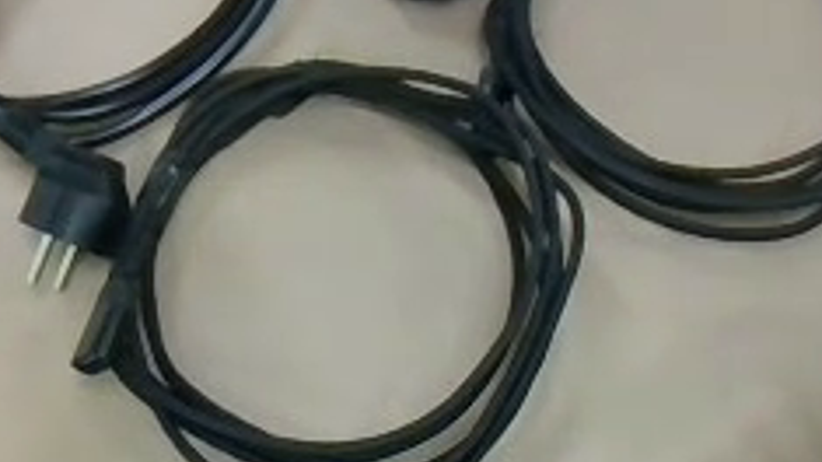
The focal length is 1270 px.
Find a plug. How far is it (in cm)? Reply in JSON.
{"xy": [78, 201], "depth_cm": 43.2}
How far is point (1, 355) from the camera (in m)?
0.453
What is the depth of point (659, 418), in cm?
41.7
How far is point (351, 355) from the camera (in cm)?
43.8
